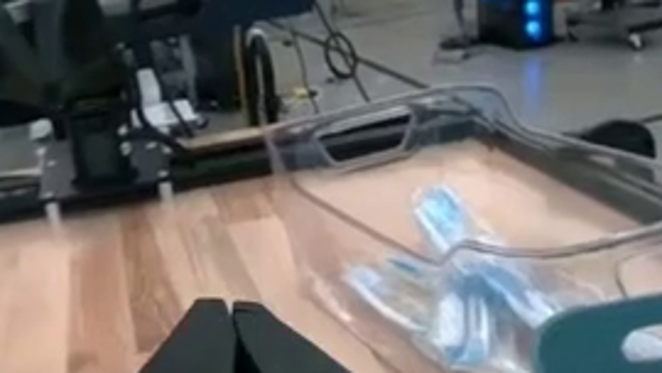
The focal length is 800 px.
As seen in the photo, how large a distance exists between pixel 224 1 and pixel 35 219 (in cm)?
54.9

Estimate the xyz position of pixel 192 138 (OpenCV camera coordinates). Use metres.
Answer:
(-0.147, -0.051, 0.836)

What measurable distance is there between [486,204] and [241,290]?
0.711ft

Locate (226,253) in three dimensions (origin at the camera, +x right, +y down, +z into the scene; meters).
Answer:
(-0.080, 0.051, 0.605)

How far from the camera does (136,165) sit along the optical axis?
0.75m

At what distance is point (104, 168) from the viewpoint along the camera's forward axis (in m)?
0.74

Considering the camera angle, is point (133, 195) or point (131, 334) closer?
point (131, 334)

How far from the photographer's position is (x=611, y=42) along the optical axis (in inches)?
194.94

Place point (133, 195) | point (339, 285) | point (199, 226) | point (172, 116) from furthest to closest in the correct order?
point (172, 116) → point (133, 195) → point (199, 226) → point (339, 285)

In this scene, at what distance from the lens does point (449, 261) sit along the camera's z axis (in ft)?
1.54

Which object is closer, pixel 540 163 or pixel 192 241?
pixel 192 241

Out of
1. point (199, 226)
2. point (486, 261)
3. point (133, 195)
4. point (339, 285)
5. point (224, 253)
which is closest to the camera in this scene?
point (486, 261)

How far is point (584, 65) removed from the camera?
14.938 feet

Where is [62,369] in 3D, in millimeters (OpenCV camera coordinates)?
(-162, 112, 463)

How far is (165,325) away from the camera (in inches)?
19.93

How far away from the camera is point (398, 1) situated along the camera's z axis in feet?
18.04

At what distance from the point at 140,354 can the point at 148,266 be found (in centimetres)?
13.1

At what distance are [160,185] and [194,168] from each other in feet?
0.14

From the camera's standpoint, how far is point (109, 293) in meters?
0.55

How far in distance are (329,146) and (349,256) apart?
0.824 ft

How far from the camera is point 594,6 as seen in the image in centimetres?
509.4

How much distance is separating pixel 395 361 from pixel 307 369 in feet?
1.24
